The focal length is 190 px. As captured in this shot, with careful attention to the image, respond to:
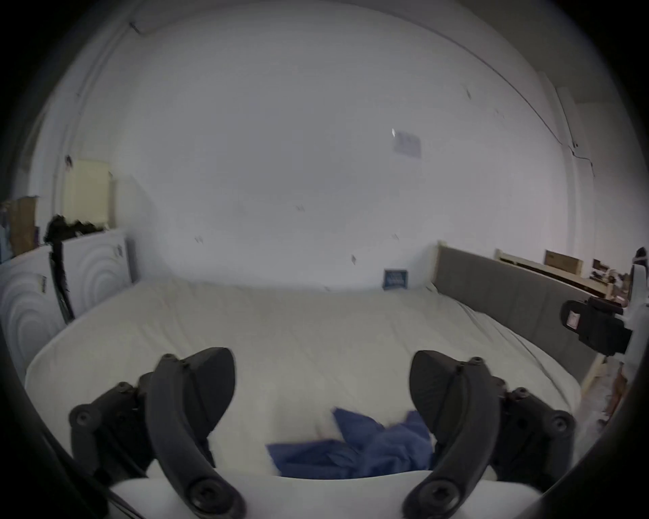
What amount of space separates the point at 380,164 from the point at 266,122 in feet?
2.444

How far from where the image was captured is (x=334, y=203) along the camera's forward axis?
42.98 inches

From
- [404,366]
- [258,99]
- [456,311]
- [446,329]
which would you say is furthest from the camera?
[258,99]

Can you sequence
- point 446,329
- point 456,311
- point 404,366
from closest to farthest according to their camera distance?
point 404,366 → point 446,329 → point 456,311

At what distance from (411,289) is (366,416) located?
0.989 m

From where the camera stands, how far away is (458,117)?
1.011 metres

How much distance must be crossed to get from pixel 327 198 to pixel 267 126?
0.576 m

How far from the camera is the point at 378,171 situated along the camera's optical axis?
1.075m

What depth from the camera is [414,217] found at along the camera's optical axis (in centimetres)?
116.4

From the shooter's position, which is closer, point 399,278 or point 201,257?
point 201,257

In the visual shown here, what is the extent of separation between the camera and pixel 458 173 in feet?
3.695

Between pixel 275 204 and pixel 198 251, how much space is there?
0.582 metres

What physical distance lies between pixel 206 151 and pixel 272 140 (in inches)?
16.91

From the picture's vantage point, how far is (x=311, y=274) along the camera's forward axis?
3.807ft

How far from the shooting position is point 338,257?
3.812ft

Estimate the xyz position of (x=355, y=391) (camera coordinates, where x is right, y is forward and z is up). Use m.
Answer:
(0.078, 0.407, -0.330)

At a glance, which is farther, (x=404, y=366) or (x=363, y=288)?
(x=363, y=288)

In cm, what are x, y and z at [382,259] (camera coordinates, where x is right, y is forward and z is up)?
(37.2, 119.8, 0.6)

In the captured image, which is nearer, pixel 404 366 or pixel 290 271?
pixel 404 366

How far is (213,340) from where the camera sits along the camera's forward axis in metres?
0.535

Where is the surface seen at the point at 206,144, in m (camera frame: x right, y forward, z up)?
(-0.736, 0.904, 0.721)

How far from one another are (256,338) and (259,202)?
758 mm

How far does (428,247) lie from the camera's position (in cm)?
121.8
